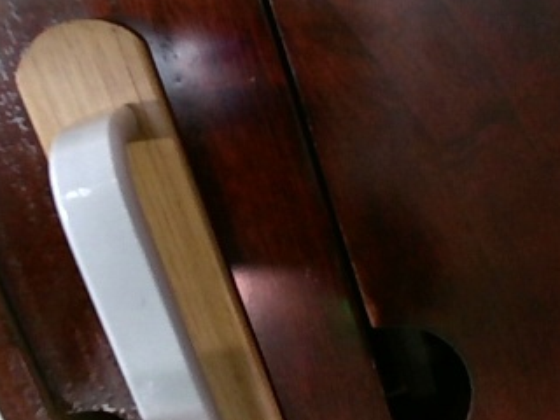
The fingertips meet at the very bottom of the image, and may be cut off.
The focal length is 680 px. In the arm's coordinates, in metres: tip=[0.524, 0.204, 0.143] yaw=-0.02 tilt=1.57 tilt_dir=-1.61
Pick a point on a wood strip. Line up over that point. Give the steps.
Wood strip: pixel (221, 340)
Where the gripper would land: (235, 404)
Offset right in the image: about -0.017 m
Offset up in the image: about 0.002 m
Image right, in the arm's axes = (cos(yaw), sin(yaw)) = (cos(-0.02), sin(-0.02)) = (1.000, -0.020)
Image up, in the arm's axes = (-sin(yaw), cos(yaw)) = (0.020, 1.000)
Move = offset right * image right + offset up * image up = -0.017 * (1.000, -0.020) + 0.002 * (0.020, 1.000) = (-0.017, 0.002) m
New position = tip + move = (0.524, 0.204) + (-0.017, 0.002) = (0.507, 0.206) m
Distance to move = sqrt((-0.017)^2 + 0.002^2) = 0.017 m
Already lined up (within 0.02 m)? 0.017 < 0.02, so yes
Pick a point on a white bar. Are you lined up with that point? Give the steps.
White bar: pixel (151, 357)
Where the gripper would land: (235, 404)
Offset right in the image: about -0.027 m
Offset up in the image: about 0.027 m
Image right, in the arm's axes = (cos(yaw), sin(yaw)) = (cos(-0.02), sin(-0.02)) = (1.000, -0.020)
Image up, in the arm's axes = (-sin(yaw), cos(yaw)) = (0.020, 1.000)
Move = offset right * image right + offset up * image up = -0.027 * (1.000, -0.020) + 0.027 * (0.020, 1.000) = (-0.026, 0.028) m
New position = tip + move = (0.524, 0.204) + (-0.026, 0.028) = (0.498, 0.232) m
Distance to move = sqrt((-0.026)^2 + 0.028^2) = 0.038 m
Lined up (within 0.02 m)? 0.038 >= 0.02, so no
